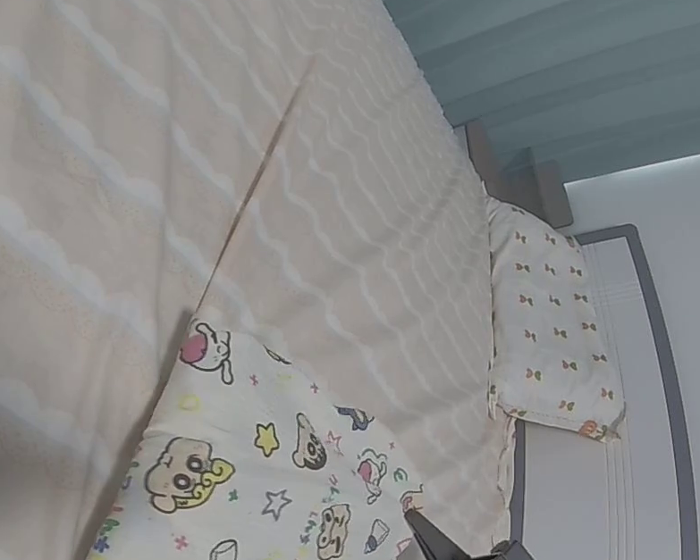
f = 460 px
Judging by eye, the spot at (92, 480) is 0.198m from the camera.
A string stretched from the spot at (504, 454) to the spot at (92, 480) would measure 1.074m.
Between the spot at (192, 156) and the spot at (161, 397), the nearer to the camera turns out to be the spot at (161, 397).
The estimated distance from the spot at (192, 156) to the spot at (458, 284) is 0.693m.
The camera's distance to the spot at (459, 382) comes out to 0.806m.
Relative to the camera, the spot at (504, 454) sits at a depth of 1.085m.
Measured in 3D, the distance from the spot at (459, 382) to the spot at (603, 428) is 0.592m.
In this image, the depth of the spot at (458, 284) is roughly 0.937m.
